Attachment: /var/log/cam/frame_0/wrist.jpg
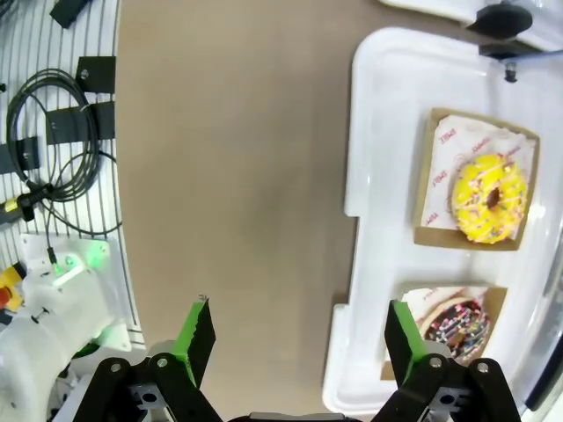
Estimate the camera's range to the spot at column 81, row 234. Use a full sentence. Measured from the camera, the spot at column 81, row 234 is 19.3 inches away.
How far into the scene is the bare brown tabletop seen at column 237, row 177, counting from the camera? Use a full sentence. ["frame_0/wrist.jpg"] Along the camera's viewing axis, the bare brown tabletop seen at column 237, row 177 is 12.2 inches out.
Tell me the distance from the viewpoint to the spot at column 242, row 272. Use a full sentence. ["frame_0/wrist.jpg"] The estimated depth of the spot at column 242, row 272 from the camera is 13.4 inches.
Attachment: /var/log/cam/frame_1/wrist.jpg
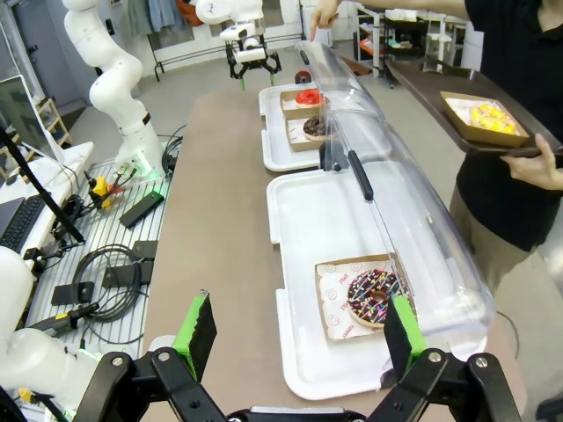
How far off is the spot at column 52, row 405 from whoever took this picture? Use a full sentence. The distance from the camera to the spot at column 52, row 405 is 15.4 inches.
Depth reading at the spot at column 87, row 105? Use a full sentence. The z-distance from the camera to the spot at column 87, row 105 is 152.4 inches.
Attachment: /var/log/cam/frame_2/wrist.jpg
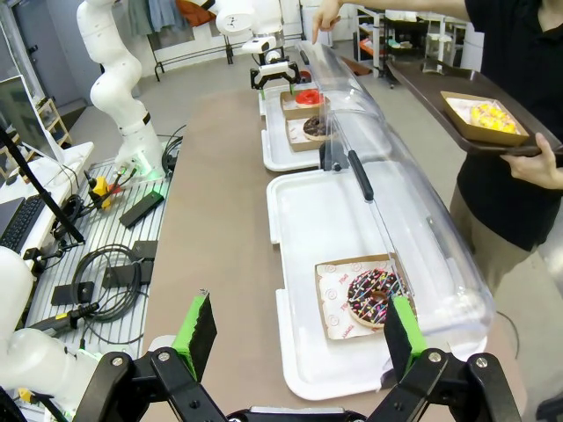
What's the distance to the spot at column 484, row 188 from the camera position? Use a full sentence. Measured from the camera, the spot at column 484, row 188 is 23.2 inches away.
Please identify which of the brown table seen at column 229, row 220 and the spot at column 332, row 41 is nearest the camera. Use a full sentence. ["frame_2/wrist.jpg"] The brown table seen at column 229, row 220 and the spot at column 332, row 41 differ in depth, and the closer of them is the brown table seen at column 229, row 220.
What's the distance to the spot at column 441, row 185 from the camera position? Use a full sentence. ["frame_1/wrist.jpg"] The spot at column 441, row 185 sits 75.9 inches from the camera.
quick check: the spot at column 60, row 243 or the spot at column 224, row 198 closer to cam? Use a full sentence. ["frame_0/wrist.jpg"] Out of the spot at column 60, row 243 and the spot at column 224, row 198, closest to the camera is the spot at column 224, row 198.
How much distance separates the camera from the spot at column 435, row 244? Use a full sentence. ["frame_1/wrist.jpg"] The range from the camera to the spot at column 435, row 244 is 14.8 inches.
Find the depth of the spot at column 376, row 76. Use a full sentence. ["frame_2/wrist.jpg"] The estimated depth of the spot at column 376, row 76 from the camera is 124.0 inches.
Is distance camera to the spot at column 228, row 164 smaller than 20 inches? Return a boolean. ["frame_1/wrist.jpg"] False
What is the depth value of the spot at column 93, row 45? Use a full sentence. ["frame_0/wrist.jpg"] The estimated depth of the spot at column 93, row 45 from the camera is 15.6 inches.
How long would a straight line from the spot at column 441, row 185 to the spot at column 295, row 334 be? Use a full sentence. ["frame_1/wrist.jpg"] The direct distance between the spot at column 441, row 185 and the spot at column 295, row 334 works out to 72.0 inches.
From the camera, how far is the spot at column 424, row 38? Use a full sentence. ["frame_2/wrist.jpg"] The distance from the camera to the spot at column 424, row 38 is 109.1 inches.
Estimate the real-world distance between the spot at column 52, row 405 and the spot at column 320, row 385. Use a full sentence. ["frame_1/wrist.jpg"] distance from the spot at column 52, row 405 to the spot at column 320, row 385 is roughly 19.1 inches
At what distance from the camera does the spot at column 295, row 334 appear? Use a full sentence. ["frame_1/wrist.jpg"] The estimated depth of the spot at column 295, row 334 from the camera is 17.7 inches.
